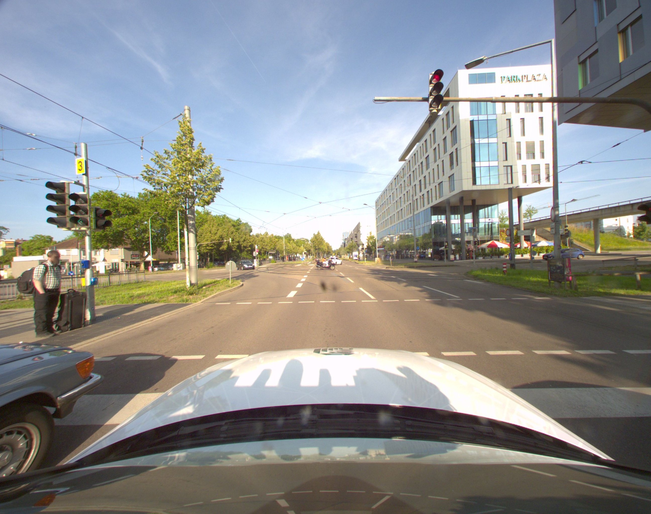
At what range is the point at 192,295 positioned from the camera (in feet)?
32.4

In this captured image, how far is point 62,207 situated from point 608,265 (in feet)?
108

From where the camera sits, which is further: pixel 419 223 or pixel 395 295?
pixel 419 223

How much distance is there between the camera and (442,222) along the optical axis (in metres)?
48.4

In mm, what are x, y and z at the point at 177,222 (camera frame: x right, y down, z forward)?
(-31150, -6562, 49689)

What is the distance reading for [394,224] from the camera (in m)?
76.9

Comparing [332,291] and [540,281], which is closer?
[332,291]

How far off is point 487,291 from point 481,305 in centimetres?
311

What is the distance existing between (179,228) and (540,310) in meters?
56.7

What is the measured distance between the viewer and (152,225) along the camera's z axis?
44198 mm

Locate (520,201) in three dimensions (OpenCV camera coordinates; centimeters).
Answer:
(3285, -913, 4205)

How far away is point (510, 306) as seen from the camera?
6992mm

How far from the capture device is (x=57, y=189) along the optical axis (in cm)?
584

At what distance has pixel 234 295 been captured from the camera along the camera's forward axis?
32.7ft

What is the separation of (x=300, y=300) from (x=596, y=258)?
137 feet

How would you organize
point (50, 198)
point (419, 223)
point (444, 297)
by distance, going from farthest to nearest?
point (419, 223) > point (444, 297) > point (50, 198)

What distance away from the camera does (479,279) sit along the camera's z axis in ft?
43.1

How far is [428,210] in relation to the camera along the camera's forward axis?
5000 cm

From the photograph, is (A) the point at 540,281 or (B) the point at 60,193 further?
(A) the point at 540,281

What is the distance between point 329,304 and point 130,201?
5226 centimetres

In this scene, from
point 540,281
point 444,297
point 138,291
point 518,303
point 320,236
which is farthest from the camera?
point 320,236

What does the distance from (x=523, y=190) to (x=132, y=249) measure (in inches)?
3072

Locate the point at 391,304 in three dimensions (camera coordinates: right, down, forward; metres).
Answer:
(1.89, 1.48, 7.51)
